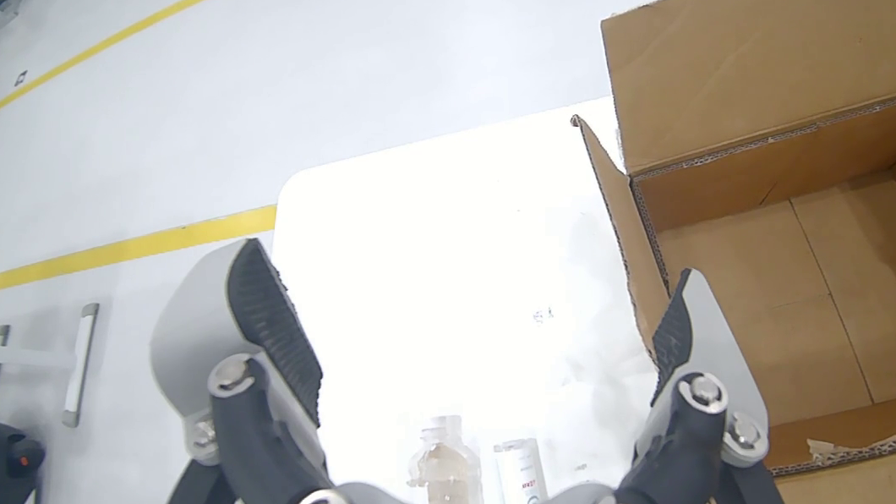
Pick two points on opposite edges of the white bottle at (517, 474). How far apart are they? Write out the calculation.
Real size ≈ 4.5 cm
Edge pixels: (499, 478), (541, 470)
Size in pixels = √((541 - 499)² + (478 - 470)²) = 43 px
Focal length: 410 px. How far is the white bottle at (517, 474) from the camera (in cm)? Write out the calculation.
Depth = focal length × real size / size in pixels = 410 × 4.5 / 43 = 42.9 cm
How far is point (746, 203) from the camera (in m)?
0.42
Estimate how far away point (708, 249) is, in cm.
44.3
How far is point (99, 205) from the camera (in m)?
1.75
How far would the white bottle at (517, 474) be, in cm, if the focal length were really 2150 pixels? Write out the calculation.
Depth = focal length × real size / size in pixels = 2150 × 4.5 / 43 = 225.0 cm
